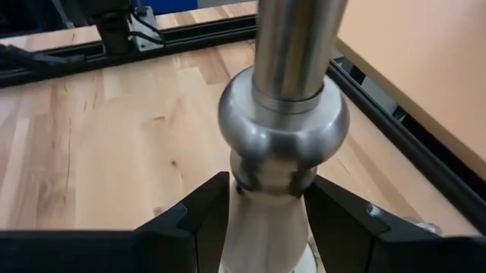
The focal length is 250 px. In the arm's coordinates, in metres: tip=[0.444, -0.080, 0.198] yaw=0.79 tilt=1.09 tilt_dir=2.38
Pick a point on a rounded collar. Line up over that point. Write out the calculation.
Rounded collar: pixel (282, 120)
Spot straight below the gripper: below the image
Error right in the image: about 0.001 m
Error up in the image: about -0.014 m, after correcting for the viewing angle (in raw pixels, the point is above the landing spot)
Image right, in the arm's axes = (cos(yaw), sin(yaw)) = (cos(0.79), sin(0.79)) = (0.704, 0.710)
Image up, in the arm's axes = (-sin(yaw), cos(yaw)) = (-0.710, 0.704)
Move = error right * image right + error up * image up = 0.001 * (0.704, 0.710) + (-0.014) * (-0.710, 0.704) = (0.011, -0.009) m
Target = tip + move = (0.444, -0.080) + (0.011, -0.009) = (0.455, -0.089) m
Length of the move = sqrt(0.011^2 + (-0.009)^2) = 0.014 m
Lined up to begin with (within 0.02 m)? 0.014 < 0.02, so yes
